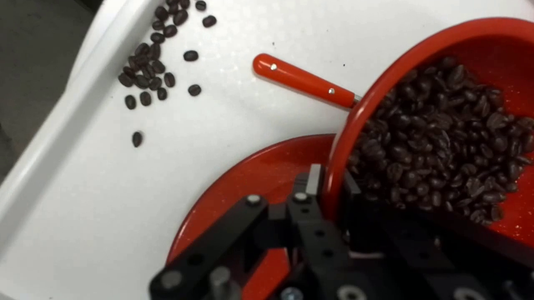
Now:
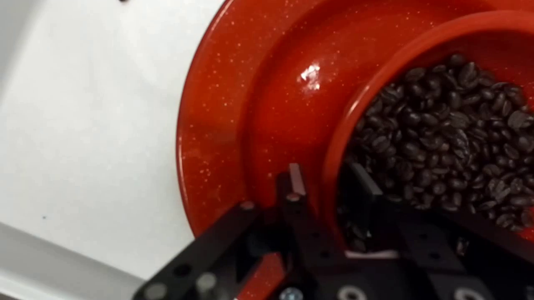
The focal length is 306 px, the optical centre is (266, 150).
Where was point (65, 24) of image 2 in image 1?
[92, 159]
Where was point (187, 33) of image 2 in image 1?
[180, 171]
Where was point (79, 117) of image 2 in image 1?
[91, 224]
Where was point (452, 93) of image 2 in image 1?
moved
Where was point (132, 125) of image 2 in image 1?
[130, 232]
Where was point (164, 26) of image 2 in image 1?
[164, 165]
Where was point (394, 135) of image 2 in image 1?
moved
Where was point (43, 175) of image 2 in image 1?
[57, 265]
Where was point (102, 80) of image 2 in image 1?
[113, 199]
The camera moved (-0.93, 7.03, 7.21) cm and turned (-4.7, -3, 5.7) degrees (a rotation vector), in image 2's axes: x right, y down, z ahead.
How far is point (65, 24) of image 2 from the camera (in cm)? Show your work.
In image 1: (92, 159)
Lens distortion: small
With the camera's turn undone = (92, 159) rotated by (4.7, 3, -5.7) degrees = (113, 150)
Shift in y = 150 - 24 = 126 px
Pixels from centre = 150 - 150 = 0 px
Depth = (focal length × move down - pixels from centre × move ahead) / shift = (306 × 7.03 - 0 × 7.21) / 126 = (2151.18 - 0) / 126 = 2151.18 / 126 = 17.1 cm
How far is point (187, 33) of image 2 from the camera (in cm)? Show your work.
In image 1: (180, 171)
Lens distortion: small
With the camera's turn undone = (180, 171) rotated by (4.7, 3, -5.7) degrees = (199, 153)
Shift in y = 153 - 33 = 120 px
Pixels from centre = 153 - 150 = 3 px
Depth = (focal length × move down - pixels from centre × move ahead) / shift = (306 × 7.03 - 3 × 7.21) / 120 = (2151.18 - 21.63) / 120 = 2129.55 / 120 = 17.7 cm
